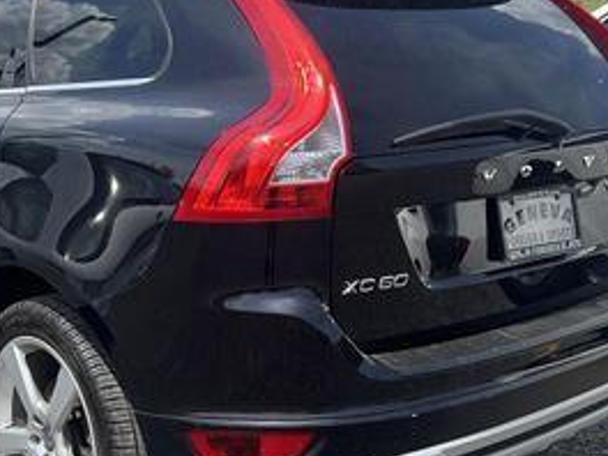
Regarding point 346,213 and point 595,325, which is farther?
point 595,325

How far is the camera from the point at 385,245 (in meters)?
2.65

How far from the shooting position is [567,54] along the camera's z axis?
331cm

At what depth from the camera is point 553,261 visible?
3.08 m

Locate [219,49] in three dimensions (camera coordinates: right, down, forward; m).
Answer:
(-0.21, -0.44, 2.74)

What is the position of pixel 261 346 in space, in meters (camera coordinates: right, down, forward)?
(-0.10, 0.27, 2.54)

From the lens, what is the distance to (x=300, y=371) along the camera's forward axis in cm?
256

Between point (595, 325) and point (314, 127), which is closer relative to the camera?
point (314, 127)

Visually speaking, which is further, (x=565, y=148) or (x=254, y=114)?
(x=565, y=148)

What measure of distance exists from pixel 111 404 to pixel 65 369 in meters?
0.22

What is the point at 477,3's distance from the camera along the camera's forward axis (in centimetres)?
319

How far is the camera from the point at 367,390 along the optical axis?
2614 mm

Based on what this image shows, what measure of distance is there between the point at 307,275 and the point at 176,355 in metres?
0.36

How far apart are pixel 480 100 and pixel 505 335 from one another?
61 centimetres

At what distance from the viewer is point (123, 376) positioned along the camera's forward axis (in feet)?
8.85

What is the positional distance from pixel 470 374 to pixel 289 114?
79cm

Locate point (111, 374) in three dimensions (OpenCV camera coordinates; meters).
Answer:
(-0.48, 0.36, 2.74)

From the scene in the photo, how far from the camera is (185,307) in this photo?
2.55 m

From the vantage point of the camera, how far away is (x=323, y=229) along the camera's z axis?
2.54m

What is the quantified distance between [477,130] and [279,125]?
1.91 feet

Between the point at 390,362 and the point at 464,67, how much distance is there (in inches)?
31.7
